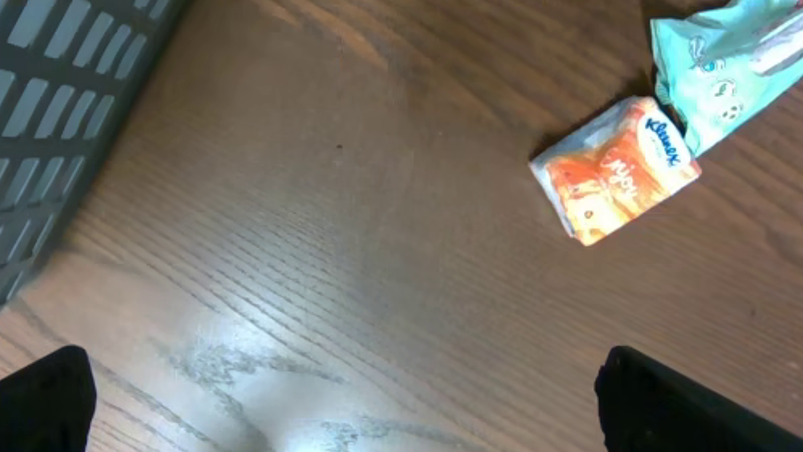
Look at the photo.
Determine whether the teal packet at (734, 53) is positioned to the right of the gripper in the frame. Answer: Yes
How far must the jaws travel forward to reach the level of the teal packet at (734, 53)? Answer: Estimated 20.0 cm.
